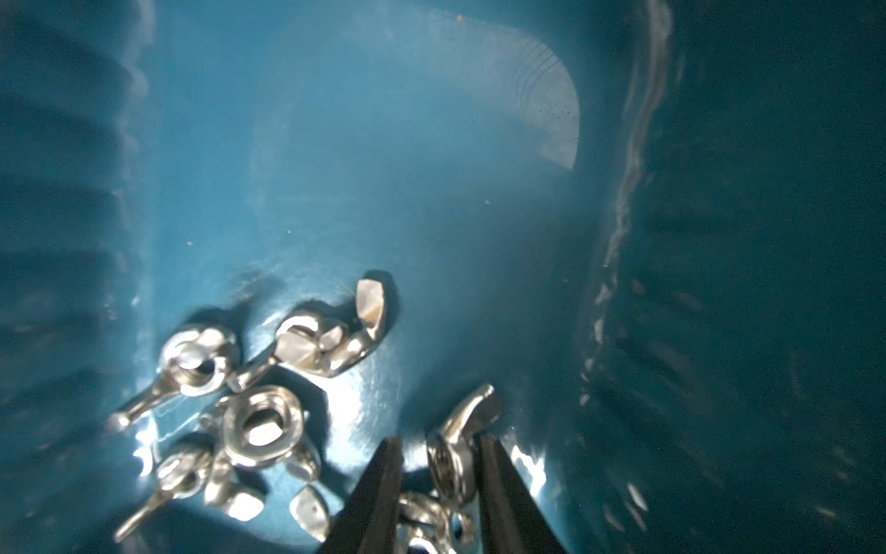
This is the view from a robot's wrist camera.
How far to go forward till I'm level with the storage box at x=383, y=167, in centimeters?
2.8 centimeters along the approach axis.
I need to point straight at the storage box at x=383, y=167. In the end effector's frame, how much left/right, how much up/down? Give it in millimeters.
The gripper should go 16 millimeters to the left and 75 millimeters up.
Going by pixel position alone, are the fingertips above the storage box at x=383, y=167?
No.
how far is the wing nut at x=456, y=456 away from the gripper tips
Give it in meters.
0.009 meters from the fingertips.
